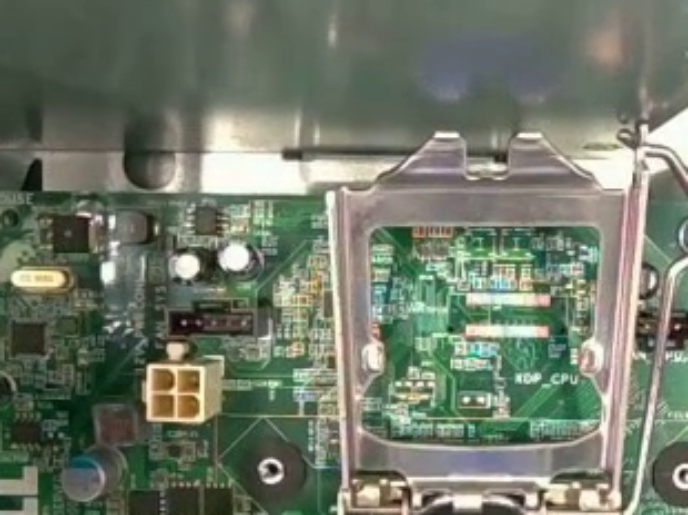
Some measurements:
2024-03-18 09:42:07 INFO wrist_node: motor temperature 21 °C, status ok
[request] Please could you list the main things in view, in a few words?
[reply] Circuit board, metal frame, wire lever, connectors, capacitors, metal panel
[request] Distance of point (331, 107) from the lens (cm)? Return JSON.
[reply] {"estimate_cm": 12.4}
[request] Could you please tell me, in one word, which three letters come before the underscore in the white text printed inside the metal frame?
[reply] XDP
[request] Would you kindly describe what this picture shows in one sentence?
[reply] A close-up of a green circuit board with a metal frame over part of it, small electronic components around it, and a metal panel along the top.
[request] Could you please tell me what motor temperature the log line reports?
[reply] 21 °C
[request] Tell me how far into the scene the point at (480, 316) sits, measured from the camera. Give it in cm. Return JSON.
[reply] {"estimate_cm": 15.8}
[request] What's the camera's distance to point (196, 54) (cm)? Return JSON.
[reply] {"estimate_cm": 9.8}
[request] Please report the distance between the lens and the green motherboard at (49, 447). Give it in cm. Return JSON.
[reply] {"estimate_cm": 16.4}
